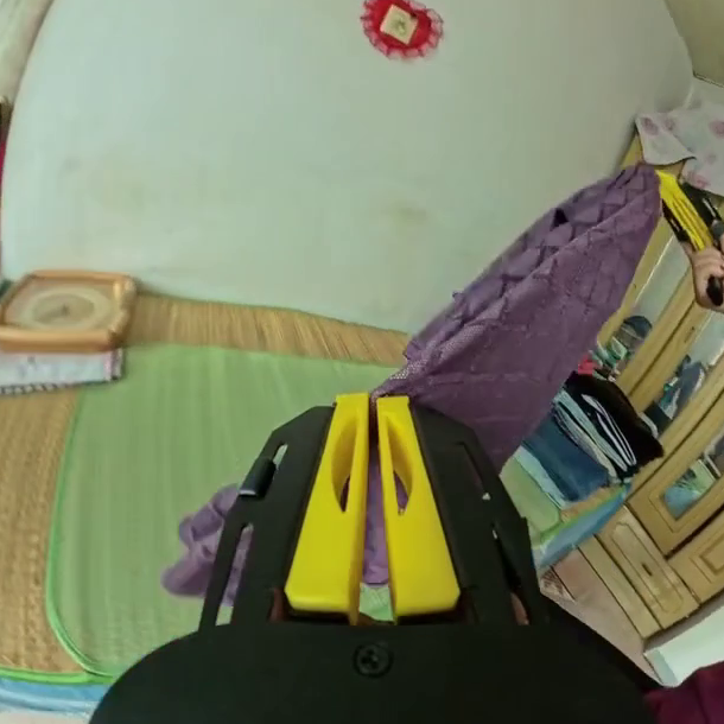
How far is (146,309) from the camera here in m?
1.15

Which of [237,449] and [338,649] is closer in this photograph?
[338,649]

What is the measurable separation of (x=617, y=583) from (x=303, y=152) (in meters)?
3.12

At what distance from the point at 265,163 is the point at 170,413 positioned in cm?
97.0

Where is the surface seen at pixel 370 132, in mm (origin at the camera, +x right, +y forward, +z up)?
(29, 1224, 958)

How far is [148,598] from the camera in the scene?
425 millimetres

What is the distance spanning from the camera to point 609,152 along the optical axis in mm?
1641

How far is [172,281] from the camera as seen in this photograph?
1.25 metres

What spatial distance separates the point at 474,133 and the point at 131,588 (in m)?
2.01

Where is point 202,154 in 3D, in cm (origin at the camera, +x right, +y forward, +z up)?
(-58.1, 103.1, 77.3)

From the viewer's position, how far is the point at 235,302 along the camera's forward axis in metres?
1.44

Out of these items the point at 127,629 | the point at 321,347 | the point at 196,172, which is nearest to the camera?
the point at 127,629

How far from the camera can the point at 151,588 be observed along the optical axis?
0.44 m

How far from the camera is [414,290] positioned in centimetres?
179.3

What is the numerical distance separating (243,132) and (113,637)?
1.48 m

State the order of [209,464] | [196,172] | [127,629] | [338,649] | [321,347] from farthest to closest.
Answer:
[321,347], [196,172], [209,464], [127,629], [338,649]

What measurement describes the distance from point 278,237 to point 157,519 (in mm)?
1154

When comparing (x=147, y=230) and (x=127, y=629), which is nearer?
(x=127, y=629)

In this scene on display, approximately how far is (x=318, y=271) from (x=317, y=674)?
5.143 ft

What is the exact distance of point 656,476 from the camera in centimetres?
164.7

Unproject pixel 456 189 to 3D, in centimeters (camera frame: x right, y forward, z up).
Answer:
(45.9, 152.8, 87.3)

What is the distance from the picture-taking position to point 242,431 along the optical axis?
879 mm

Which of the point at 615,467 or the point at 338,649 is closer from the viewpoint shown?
the point at 338,649
